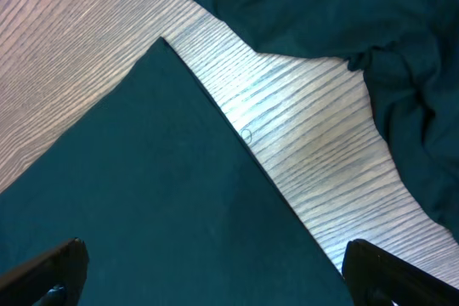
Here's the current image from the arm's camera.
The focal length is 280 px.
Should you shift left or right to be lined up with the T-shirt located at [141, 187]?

left

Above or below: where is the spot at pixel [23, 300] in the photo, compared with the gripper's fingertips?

below

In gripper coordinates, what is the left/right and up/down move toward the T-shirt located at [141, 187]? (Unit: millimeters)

left by 84 mm, then down by 94 mm

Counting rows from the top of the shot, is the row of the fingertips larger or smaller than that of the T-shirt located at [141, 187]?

larger

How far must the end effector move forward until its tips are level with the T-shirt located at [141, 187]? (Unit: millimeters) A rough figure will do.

about 194 mm

